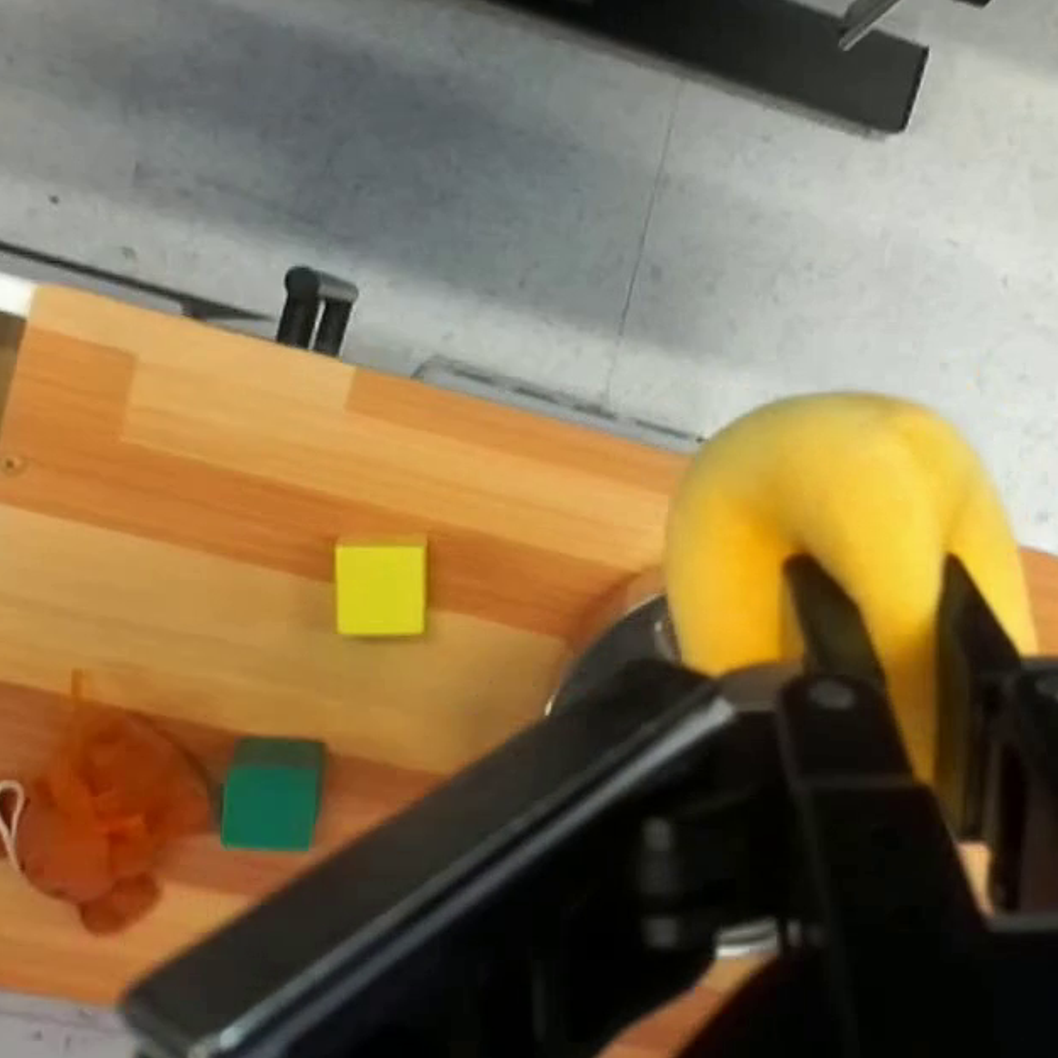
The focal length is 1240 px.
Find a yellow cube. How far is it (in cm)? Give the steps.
Pixel: (380, 585)
Endpoints: (381, 540), (381, 638)
Size in pixels = 638 - 540 = 98 px
Real size: about 3.3 cm
Depth = focal length * real size / size in pixels = 1240 * 3.3 / 98 = 41.8 cm
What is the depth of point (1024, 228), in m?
1.048
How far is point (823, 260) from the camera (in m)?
1.022
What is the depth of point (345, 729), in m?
0.447
